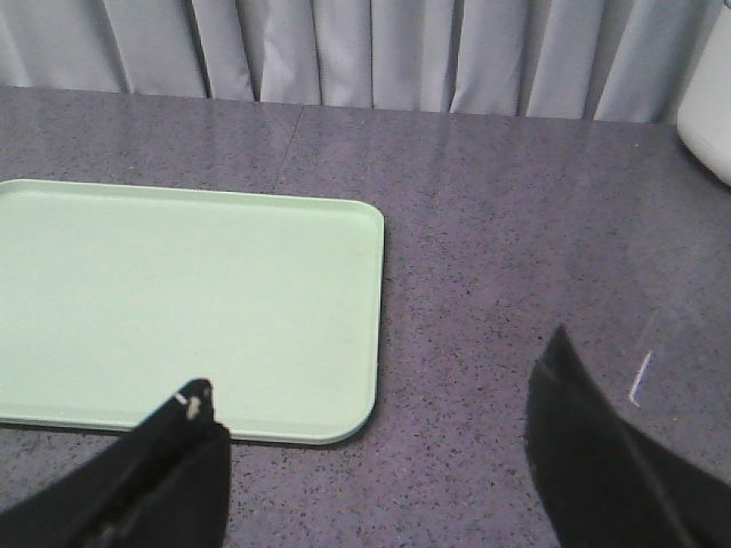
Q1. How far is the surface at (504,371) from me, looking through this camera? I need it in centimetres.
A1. I'd say 38.5 centimetres.

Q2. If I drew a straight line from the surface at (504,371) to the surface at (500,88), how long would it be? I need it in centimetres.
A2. Best guess: 42.9 centimetres.

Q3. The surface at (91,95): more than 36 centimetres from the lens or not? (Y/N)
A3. Y

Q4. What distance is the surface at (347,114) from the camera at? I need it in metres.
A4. Estimated at 0.703 metres.

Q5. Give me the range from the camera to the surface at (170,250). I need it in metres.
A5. The surface at (170,250) sits about 0.473 metres away.

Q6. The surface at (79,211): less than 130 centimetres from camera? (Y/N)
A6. Y

